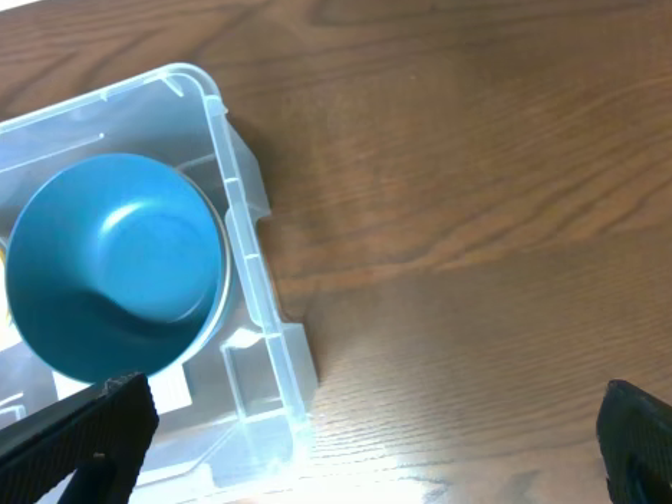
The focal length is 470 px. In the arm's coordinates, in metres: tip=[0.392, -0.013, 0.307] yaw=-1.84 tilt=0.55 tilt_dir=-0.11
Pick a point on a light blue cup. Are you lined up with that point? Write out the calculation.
Light blue cup: at (119, 252)
Spot straight below the gripper: (404, 324)
Offset right in the picture ≈ -0.240 m
Offset up in the picture ≈ 0.059 m
Picture right, in the arm's axes = (cos(yaw), sin(yaw)) = (cos(-1.84), sin(-1.84)) = (-0.266, -0.964)
Picture up, in the arm's axes = (-sin(yaw), cos(yaw)) = (0.964, -0.266)
Move = offset right × picture right + offset up × picture up = -0.240 × (-0.266, -0.964) + 0.059 × (0.964, -0.266) = (0.121, 0.216) m
New position = tip + move = (0.392, -0.013) + (0.121, 0.216) = (0.513, 0.203) m
Distance to move = √(0.121² + 0.216²) = 0.248 m
Lined up (within 0.02 m)? 0.248 ≥ 0.02, so no
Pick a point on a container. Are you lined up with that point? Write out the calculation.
Container: at (234, 432)
Spot straight below the gripper: (404, 324)
Offset right in the picture ≈ -0.150 m
Offset up in the picture ≈ -0.097 m
Picture right, in the arm's axes = (cos(yaw), sin(yaw)) = (cos(-1.84), sin(-1.84)) = (-0.266, -0.964)
Picture up, in the arm's axes = (-sin(yaw), cos(yaw)) = (0.964, -0.266)
Move = offset right × picture right + offset up × picture up = -0.150 × (-0.266, -0.964) + (-0.097) × (0.964, -0.266) = (-0.054, 0.170) m
New position = tip + move = (0.392, -0.013) + (-0.054, 0.170) = (0.338, 0.157) m
Distance to move = √((-0.054)² + 0.170²) = 0.178 m
Lined up (within 0.02 m)? 0.178 ≥ 0.02, so no
